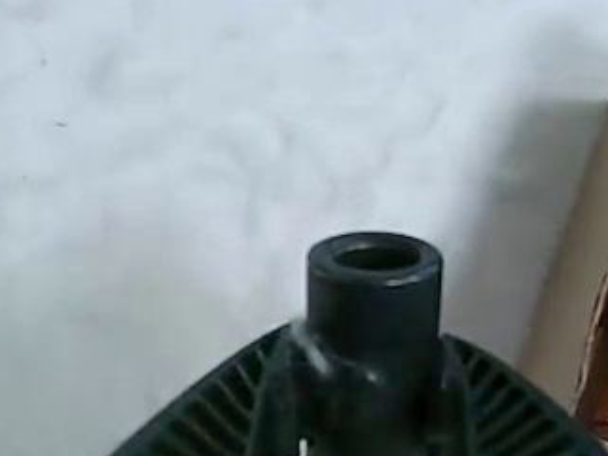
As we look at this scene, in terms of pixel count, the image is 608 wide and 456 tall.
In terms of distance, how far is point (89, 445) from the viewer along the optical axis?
18.0cm

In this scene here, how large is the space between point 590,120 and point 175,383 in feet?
0.472

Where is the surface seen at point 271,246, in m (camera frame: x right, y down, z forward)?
(-0.008, 0.005, 0.210)

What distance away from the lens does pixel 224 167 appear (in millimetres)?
220

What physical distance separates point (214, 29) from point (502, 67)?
0.085m

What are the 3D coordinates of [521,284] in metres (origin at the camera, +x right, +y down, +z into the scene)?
(0.056, 0.015, 0.215)

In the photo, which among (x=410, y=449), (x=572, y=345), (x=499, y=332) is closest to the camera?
(x=410, y=449)

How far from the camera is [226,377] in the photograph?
0.122 meters

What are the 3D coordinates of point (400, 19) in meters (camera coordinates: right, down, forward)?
(0.029, -0.063, 0.258)

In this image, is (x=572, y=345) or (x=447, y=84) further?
(x=447, y=84)

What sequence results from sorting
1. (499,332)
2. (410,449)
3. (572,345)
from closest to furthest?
(410,449) < (572,345) < (499,332)

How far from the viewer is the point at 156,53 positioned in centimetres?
23.6

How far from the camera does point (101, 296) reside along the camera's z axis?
0.198m

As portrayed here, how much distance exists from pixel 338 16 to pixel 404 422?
0.157 meters

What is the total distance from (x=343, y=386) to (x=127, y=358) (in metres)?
0.079

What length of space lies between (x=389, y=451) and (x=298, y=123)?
12.1 cm

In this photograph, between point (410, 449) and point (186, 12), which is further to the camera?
point (186, 12)

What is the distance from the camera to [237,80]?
0.236 meters

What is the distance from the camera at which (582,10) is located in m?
0.274

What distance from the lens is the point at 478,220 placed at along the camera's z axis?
22.4cm

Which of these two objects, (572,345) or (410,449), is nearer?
(410,449)

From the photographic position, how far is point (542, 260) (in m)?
0.220
